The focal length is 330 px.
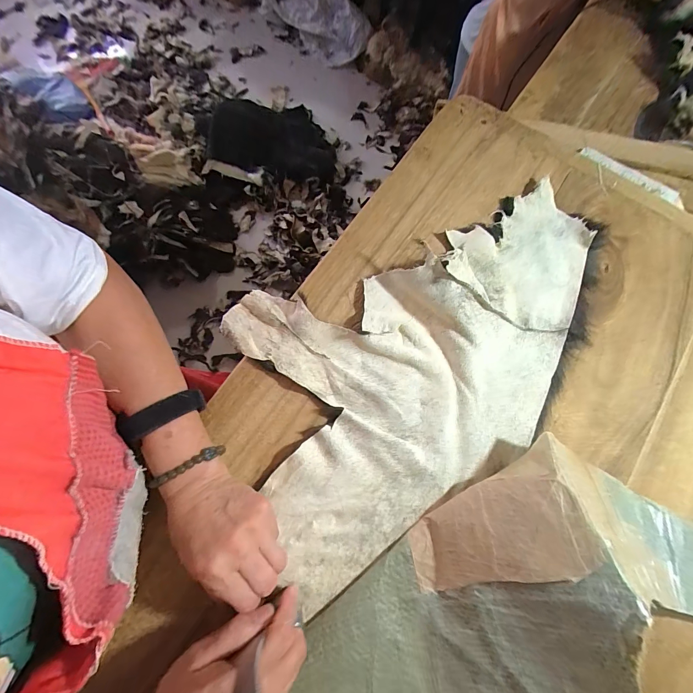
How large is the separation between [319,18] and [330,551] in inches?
98.15

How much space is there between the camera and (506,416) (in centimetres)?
37.2

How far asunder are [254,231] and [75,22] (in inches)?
57.79

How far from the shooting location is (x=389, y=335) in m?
0.38

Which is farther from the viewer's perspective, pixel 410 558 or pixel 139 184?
pixel 139 184

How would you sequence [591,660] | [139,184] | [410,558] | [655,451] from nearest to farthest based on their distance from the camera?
[591,660] < [410,558] < [655,451] < [139,184]

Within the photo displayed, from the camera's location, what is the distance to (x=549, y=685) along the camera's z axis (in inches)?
10.32

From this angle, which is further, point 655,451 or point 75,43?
point 75,43

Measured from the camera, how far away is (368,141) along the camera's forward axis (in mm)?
1761

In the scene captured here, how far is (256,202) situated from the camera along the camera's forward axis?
61.67 inches

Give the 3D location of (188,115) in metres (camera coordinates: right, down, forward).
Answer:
(-0.689, -1.005, 1.457)

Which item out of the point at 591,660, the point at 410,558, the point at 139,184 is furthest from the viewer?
the point at 139,184

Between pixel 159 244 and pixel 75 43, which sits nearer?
pixel 159 244

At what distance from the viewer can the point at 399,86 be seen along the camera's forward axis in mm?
2203

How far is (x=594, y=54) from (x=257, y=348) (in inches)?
31.21

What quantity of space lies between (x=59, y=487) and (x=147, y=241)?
4.273ft

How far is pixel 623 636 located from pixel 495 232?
1.322ft

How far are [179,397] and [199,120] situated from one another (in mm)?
1613

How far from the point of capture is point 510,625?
281 millimetres

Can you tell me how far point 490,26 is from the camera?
3.026 ft

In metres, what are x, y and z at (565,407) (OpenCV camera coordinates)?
(0.251, 0.070, 0.383)

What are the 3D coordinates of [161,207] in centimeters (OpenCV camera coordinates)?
(-70.5, -53.0, 127.7)

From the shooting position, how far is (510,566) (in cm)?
28.4
